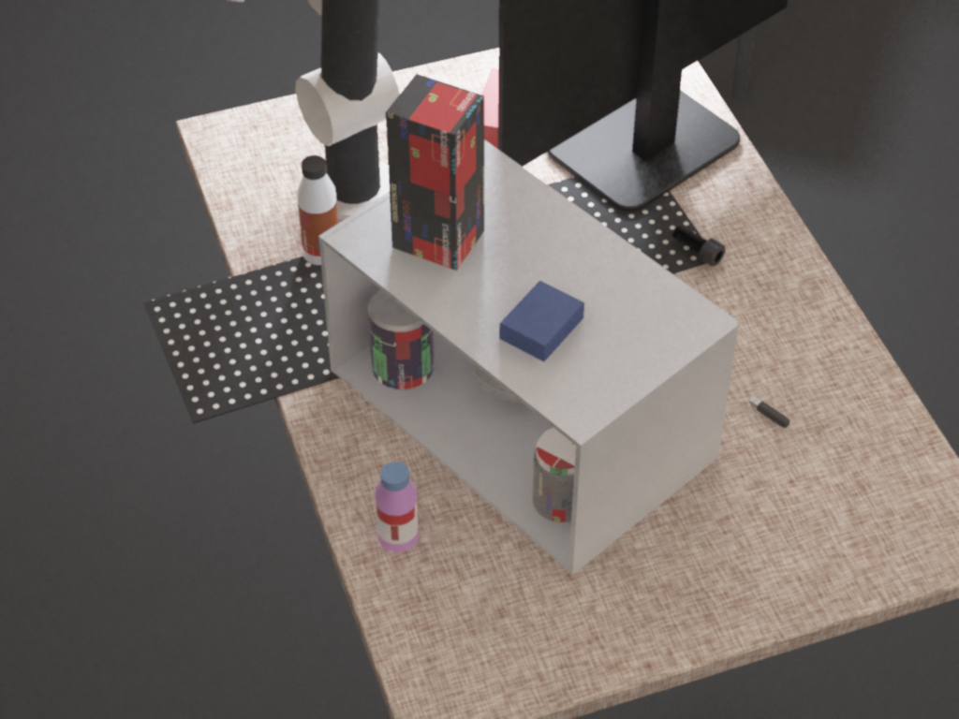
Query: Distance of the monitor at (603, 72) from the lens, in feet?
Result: 7.6 feet
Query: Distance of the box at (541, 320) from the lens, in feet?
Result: 6.4 feet
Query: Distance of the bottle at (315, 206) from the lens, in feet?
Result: 7.5 feet
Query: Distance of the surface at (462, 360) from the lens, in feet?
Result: 7.3 feet
